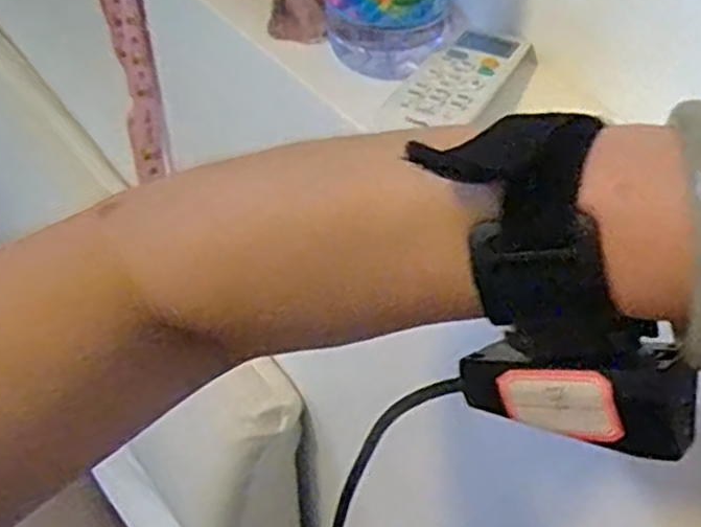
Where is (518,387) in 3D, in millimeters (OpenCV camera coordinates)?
(52, 37, 244)

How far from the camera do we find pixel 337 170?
0.234 meters

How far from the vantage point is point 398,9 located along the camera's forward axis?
0.424m

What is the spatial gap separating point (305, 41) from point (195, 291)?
0.281 meters

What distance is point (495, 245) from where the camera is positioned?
0.210 meters

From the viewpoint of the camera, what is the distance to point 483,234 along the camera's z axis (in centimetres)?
21.2

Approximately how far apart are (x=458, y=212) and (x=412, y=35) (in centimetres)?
26.6

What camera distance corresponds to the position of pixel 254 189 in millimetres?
251

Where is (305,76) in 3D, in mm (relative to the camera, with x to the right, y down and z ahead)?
(-28, -120, 512)

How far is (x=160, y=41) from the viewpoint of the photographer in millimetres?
622

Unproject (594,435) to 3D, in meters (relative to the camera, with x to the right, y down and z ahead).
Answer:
(0.073, 0.051, 0.236)

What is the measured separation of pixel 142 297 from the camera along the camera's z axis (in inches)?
9.91

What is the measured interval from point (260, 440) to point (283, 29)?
346mm

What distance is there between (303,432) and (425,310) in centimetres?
49.2

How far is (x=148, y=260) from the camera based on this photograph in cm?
25.4

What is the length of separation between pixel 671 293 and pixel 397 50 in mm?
307

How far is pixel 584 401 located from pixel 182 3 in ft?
1.482

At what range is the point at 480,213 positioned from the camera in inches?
8.33
